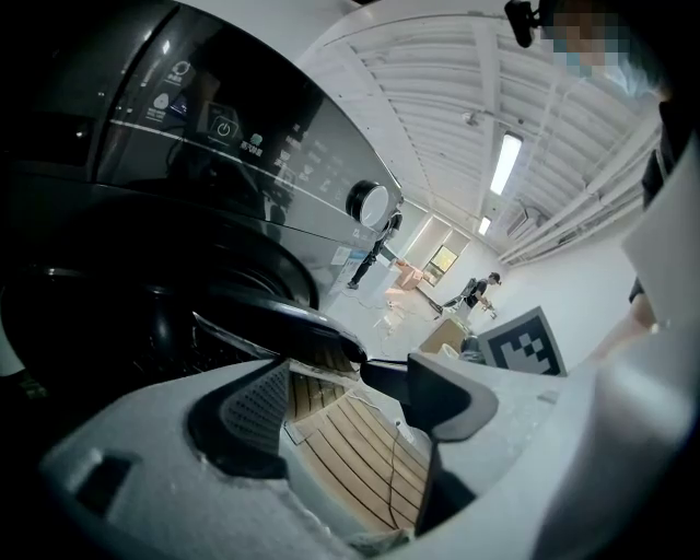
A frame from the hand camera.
> Which is at a greater distance from the camera, the surface at (378, 351) or the surface at (492, 226)? Answer in JSON.
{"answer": "surface at (492, 226)"}
> What's the camera's distance to the surface at (448, 296) in feet? Roughly is fine. Answer in JSON.
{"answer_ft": 16}
> Estimate the distance from the camera to the surface at (482, 252). (in feet) Roughly is fine. Answer in JSON.
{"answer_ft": 14}
